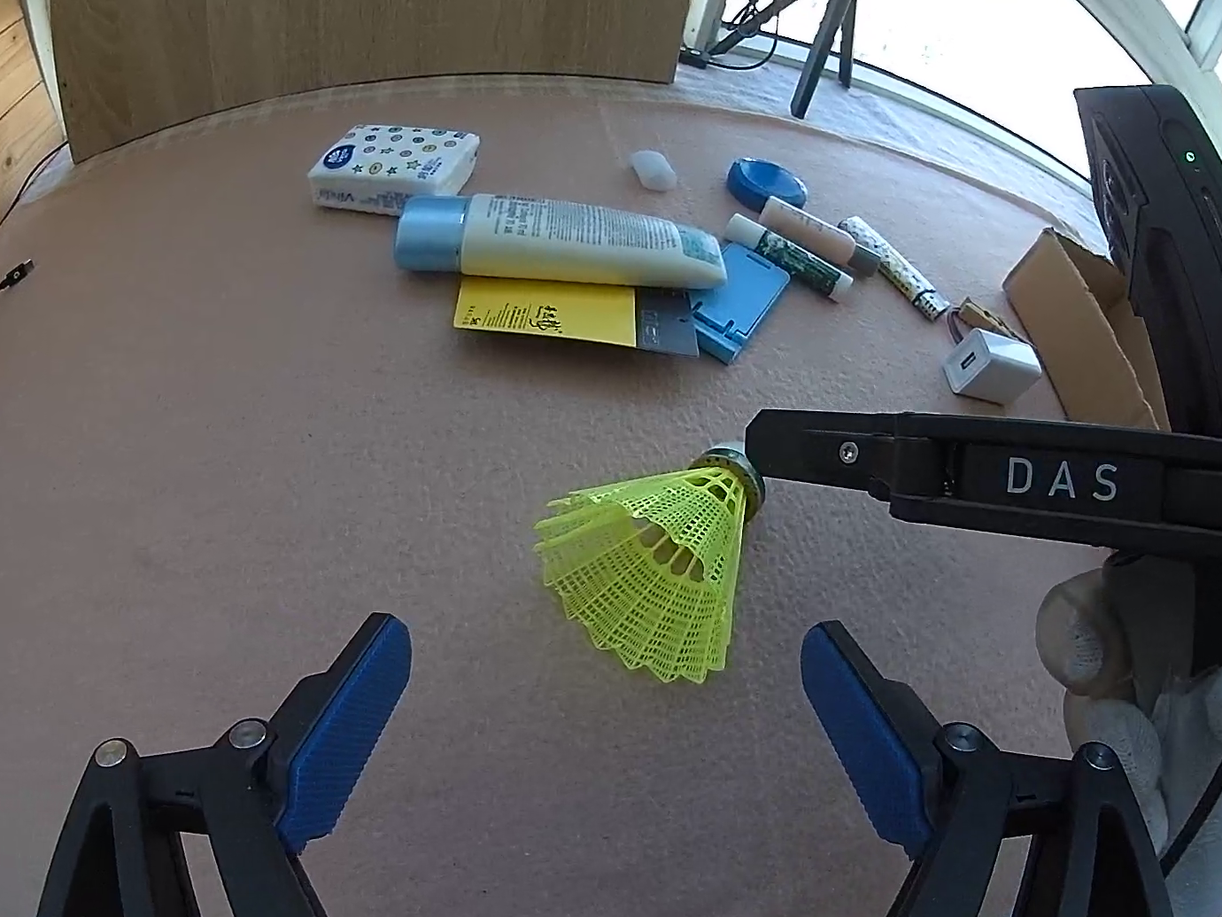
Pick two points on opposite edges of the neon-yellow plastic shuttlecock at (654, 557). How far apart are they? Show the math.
Actual span ≈ 6.2 cm
Edge pixels: (536, 532), (739, 575)
Span in the image = √((739 - 536)² + (575 - 532)²) = 208 px
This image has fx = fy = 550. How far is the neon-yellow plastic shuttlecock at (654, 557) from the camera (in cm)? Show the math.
Distance from the camera = focal length × actual span / span in the image = 550 × 6.2 / 208 = 16.4 cm
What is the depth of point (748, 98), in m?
0.39
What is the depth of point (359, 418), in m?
0.18
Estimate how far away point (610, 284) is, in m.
0.22
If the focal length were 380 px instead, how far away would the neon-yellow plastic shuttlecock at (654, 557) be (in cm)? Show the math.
Distance from the camera = focal length × actual span / span in the image = 380 × 6.2 / 208 = 11.3 cm
